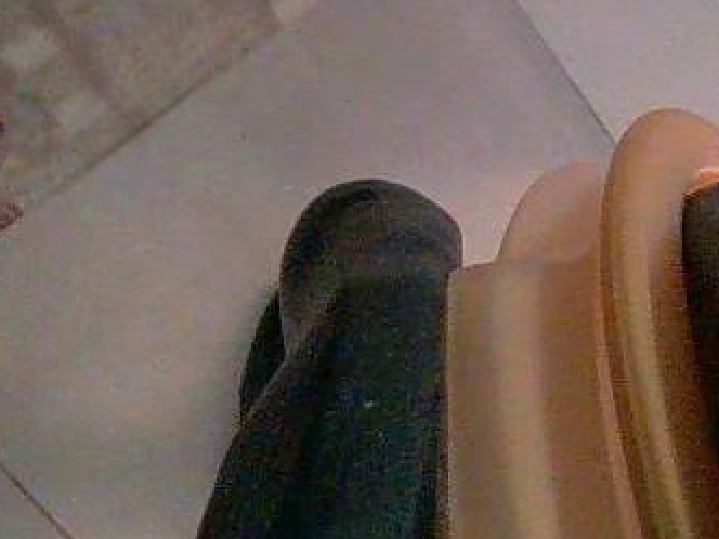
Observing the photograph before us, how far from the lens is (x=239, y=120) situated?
624mm

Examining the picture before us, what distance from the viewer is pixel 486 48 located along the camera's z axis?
63.1 cm

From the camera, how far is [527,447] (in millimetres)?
68

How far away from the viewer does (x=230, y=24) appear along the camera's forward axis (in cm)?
61.5

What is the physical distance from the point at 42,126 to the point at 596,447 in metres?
0.60

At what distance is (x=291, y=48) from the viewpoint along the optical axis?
24.41 inches

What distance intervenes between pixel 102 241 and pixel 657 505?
0.59 m

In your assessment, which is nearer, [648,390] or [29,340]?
[648,390]

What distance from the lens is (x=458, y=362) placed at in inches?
2.78

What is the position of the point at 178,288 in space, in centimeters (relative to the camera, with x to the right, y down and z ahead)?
(-12.1, 1.2, 63.1)

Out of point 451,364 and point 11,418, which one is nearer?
point 451,364

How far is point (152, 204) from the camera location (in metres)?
0.62

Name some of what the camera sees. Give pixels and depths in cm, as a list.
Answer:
- orange lidded container [598,401]: 6.8 cm

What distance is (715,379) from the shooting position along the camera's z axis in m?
0.07

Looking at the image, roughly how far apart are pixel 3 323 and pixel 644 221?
0.60 meters

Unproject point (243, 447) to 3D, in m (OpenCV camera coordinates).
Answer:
(-0.008, 0.013, 0.067)
